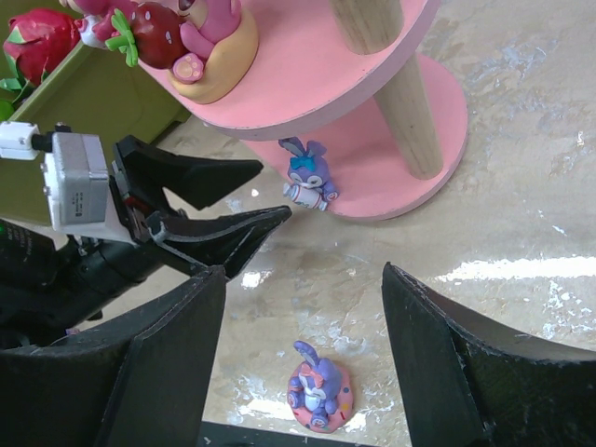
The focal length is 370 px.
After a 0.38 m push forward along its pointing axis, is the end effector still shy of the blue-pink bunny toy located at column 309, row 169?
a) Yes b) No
b
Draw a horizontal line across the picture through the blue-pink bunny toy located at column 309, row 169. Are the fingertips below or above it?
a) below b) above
a
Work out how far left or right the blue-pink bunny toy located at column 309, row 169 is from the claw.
Right by 0.005 m
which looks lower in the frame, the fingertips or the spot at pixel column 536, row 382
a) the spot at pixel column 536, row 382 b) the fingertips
a
